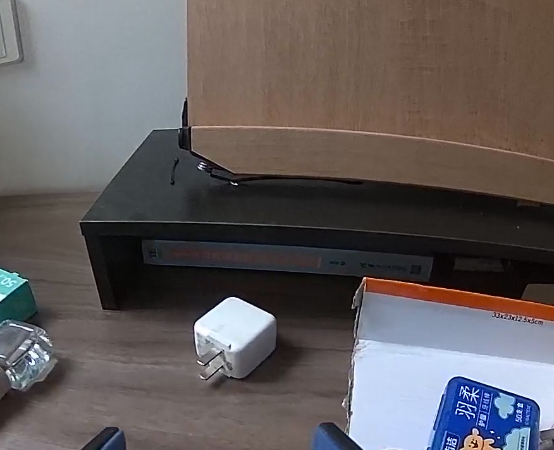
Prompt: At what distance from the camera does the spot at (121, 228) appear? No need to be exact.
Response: Approx. 30 centimetres.

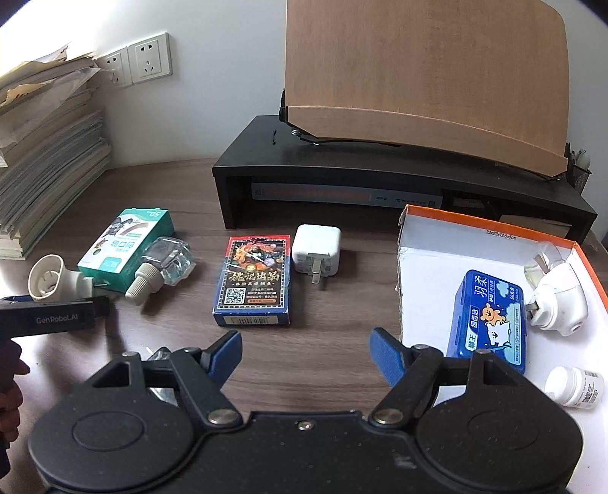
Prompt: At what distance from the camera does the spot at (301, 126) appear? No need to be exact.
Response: Approx. 28 centimetres.

